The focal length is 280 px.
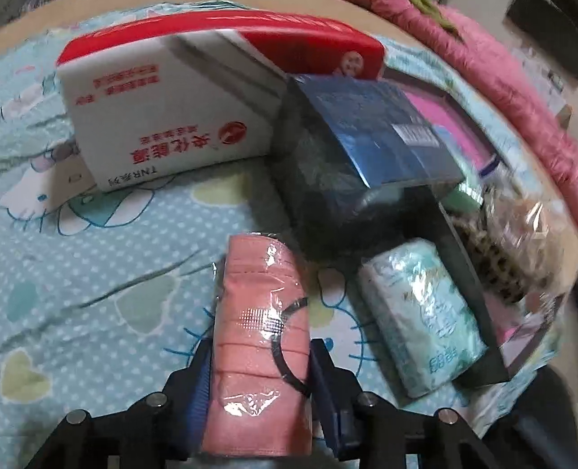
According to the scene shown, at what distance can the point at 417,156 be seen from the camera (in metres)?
0.114

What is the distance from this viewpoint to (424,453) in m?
0.057

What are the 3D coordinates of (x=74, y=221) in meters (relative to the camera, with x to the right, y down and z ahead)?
(-0.115, -0.012, 0.117)

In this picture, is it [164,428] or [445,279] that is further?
[445,279]

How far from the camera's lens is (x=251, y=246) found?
0.123 metres

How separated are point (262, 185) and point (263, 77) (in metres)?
0.065

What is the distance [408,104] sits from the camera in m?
0.138

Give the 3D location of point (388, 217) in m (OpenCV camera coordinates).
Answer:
(0.049, -0.009, 0.131)

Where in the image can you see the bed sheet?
(41, 249)

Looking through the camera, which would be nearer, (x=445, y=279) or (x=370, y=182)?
(x=370, y=182)

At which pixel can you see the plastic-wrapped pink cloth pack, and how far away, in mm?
(262, 344), 96 mm

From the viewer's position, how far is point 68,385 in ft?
0.253

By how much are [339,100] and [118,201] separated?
0.411ft

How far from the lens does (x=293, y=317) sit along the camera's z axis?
0.354 feet

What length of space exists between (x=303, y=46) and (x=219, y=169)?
0.286ft

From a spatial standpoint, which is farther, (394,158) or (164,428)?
(394,158)

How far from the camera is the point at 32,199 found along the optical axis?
0.114m

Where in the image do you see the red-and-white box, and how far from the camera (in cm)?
(176, 110), 11.5 cm

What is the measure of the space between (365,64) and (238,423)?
192 millimetres

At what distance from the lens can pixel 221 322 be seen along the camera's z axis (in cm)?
10.2
